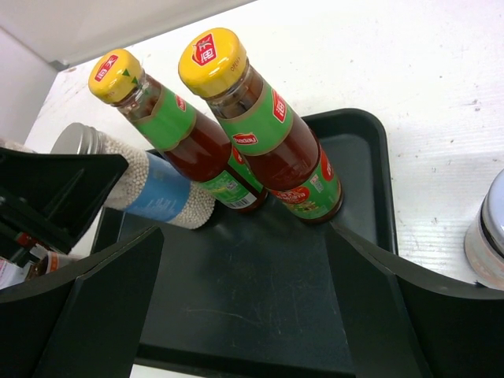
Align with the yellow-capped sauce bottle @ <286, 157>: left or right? right
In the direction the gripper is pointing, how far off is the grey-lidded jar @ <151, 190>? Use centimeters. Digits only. 9.6
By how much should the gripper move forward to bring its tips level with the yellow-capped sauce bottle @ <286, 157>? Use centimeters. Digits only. 6.0
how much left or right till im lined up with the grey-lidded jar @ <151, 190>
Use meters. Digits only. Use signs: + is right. -0.084
